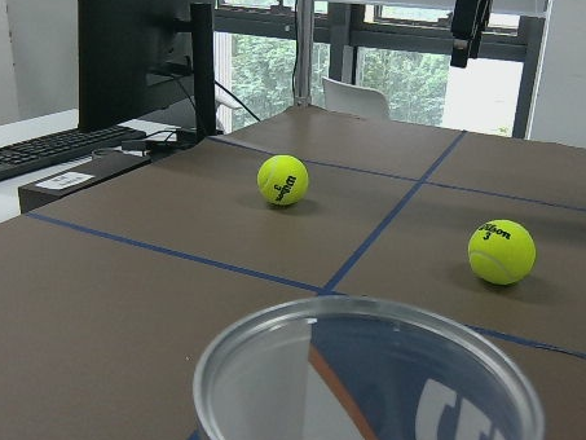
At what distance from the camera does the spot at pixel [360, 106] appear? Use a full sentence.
The z-distance from the camera to the spot at pixel [360, 106] is 207.2 centimetres.
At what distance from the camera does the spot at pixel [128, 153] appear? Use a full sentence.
The z-distance from the camera to the spot at pixel [128, 153] is 112.7 centimetres.
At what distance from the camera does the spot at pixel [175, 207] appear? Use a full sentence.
The z-distance from the camera to the spot at pixel [175, 207] is 79.5 centimetres.
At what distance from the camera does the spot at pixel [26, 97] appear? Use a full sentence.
The z-distance from the camera to the spot at pixel [26, 97] is 219.7 centimetres.
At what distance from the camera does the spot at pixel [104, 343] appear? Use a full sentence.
The z-distance from the camera to the spot at pixel [104, 343] is 51.2 centimetres.
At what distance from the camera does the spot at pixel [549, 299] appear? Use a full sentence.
The z-distance from the camera to the spot at pixel [549, 299] is 60.5 centimetres.
